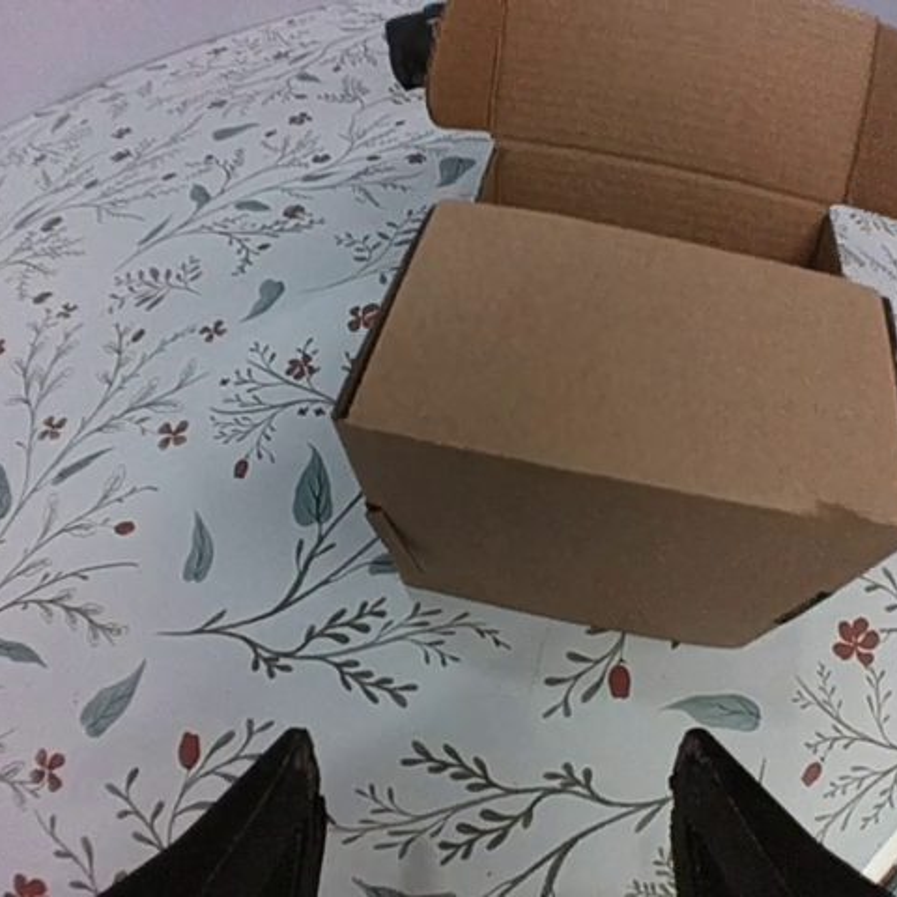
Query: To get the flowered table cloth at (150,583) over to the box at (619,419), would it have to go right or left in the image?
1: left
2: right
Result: 2
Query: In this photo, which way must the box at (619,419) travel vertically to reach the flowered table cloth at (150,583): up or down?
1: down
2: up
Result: 1
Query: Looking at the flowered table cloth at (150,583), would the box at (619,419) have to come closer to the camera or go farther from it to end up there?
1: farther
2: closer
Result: 1
